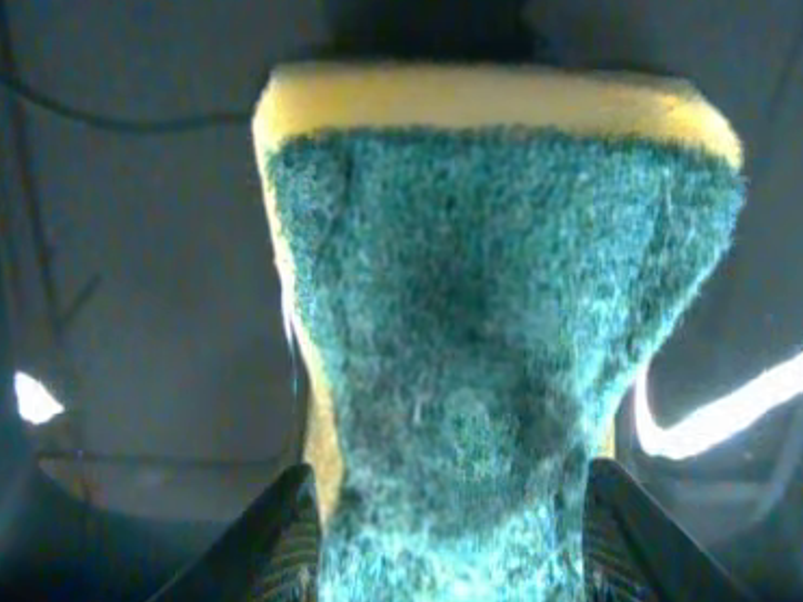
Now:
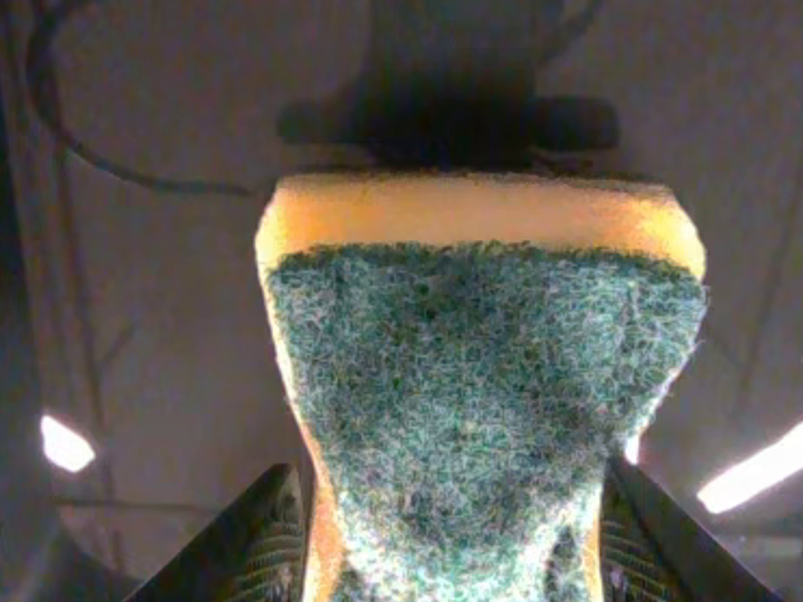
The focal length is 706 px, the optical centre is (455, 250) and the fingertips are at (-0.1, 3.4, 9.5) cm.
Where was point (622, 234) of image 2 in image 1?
[654, 121]
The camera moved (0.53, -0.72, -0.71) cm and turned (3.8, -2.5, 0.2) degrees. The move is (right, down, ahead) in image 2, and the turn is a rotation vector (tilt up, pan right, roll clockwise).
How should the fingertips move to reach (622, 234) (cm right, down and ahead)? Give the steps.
Match in image 1: (654, 121)
Lens distortion: small
Without the rotation = (654, 121) rotated by (-3.8, 2.5, -0.2) degrees = (685, 167)
Shift in y = 167 - 234 = -67 px
Pixels from centre = 167 - 250 = -83 px
Depth = (focal length * move down - pixels from centre * move ahead) / shift = (706 * (-0.72) - (-83) * (-0.71)) / (-67) = (-508.32 - 58.93) / (-67) = -567.25 / (-67) = 8.5 cm
Right of the camera = (x - centre x) * depth / focal length = (622 - 455) * 8.5 / 706 = 2.0 cm
Down from the camera = (y - centre y) * depth / focal length = (234 - 250) * 8.5 / 706 = -0.2 cm
From the fingertips = (right, down, depth) - fingertips = (2.0, -0.2, 8.5) - (-0.1, 3.4, 9.5) = (2.1, -3.6, -1.0) cm
Between the fingers? no
